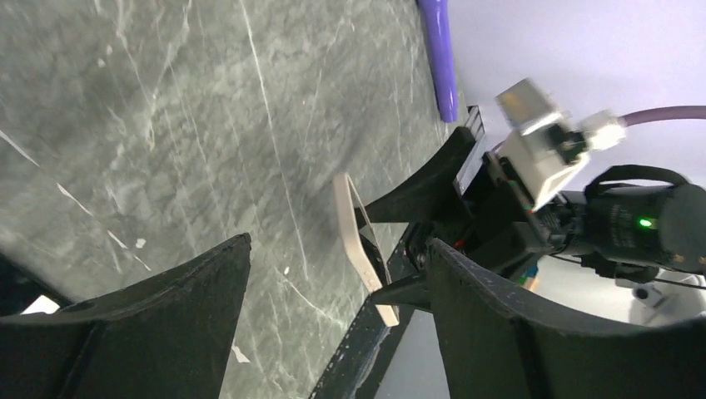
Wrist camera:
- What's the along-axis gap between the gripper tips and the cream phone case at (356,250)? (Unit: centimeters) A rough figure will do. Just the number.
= 4
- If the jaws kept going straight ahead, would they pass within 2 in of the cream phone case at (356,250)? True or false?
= false
